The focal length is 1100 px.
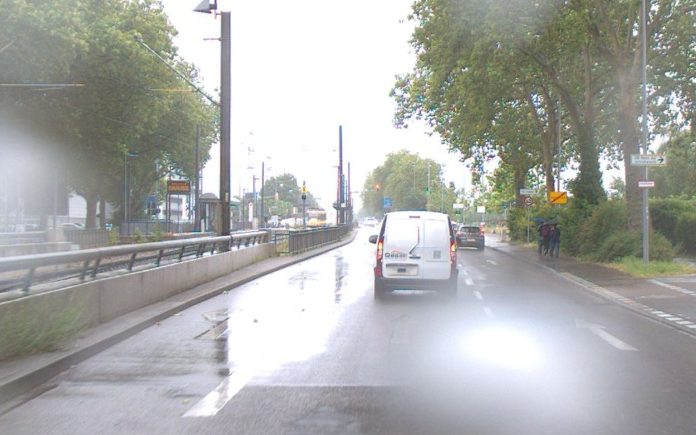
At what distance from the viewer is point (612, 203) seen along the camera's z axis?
42963mm

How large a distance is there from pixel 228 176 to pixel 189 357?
705 inches

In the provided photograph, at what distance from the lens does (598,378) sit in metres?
11.1

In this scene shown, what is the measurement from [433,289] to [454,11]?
2575 centimetres

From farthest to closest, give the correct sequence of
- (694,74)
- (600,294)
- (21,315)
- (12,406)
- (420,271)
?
(694,74), (600,294), (420,271), (21,315), (12,406)

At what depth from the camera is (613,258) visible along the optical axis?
1586 inches

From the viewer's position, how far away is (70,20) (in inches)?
2322

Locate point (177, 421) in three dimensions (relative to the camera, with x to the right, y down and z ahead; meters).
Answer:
(-1.29, 1.48, 8.40)

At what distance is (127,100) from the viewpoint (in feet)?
258

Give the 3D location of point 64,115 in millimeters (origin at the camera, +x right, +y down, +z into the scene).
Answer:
(-17822, -6126, 70262)

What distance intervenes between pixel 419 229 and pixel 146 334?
8.37 m

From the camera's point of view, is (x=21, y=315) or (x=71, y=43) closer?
(x=21, y=315)

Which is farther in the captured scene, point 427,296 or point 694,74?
point 694,74

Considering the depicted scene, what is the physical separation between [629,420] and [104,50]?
2487 inches

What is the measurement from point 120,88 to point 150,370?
209 feet

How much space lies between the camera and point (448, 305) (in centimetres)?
2167

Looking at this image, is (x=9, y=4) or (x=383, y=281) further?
(x=9, y=4)

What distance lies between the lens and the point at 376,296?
2186cm

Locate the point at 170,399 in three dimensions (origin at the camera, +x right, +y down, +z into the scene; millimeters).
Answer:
(-1497, 1470, 9398)

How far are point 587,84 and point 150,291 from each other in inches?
1401

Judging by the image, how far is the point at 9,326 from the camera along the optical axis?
10.7 meters

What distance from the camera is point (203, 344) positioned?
13.6 meters

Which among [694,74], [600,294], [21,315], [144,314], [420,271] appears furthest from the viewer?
[694,74]
